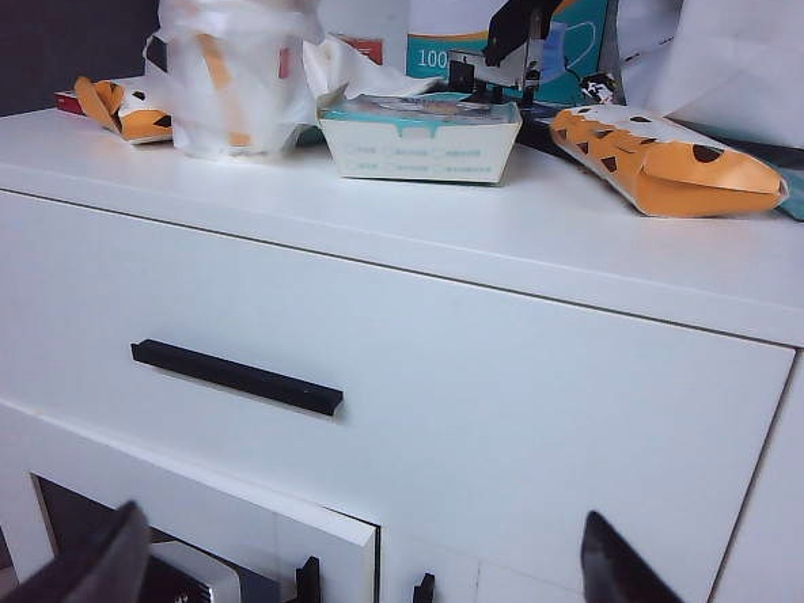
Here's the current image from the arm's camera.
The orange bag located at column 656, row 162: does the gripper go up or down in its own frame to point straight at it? down
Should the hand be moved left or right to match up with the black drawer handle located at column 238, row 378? left
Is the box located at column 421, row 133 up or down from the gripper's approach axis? down
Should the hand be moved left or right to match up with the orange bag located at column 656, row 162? right
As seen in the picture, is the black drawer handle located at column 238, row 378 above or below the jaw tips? above
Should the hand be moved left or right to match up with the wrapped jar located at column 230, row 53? left
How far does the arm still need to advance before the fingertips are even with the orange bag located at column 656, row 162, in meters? 0.254 meters
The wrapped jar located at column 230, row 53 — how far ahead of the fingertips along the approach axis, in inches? 13.4 inches
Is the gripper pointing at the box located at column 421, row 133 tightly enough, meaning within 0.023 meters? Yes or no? no
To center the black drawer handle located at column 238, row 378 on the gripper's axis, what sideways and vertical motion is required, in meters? 0.109 meters to the left, then 0.170 meters down
